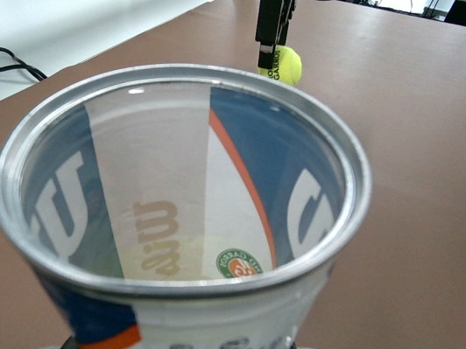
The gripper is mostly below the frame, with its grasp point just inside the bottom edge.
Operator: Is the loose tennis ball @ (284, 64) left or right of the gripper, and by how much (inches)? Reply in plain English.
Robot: Close to 4.8 inches right.
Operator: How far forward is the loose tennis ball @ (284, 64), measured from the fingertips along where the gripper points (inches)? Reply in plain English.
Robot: Approximately 13.7 inches.
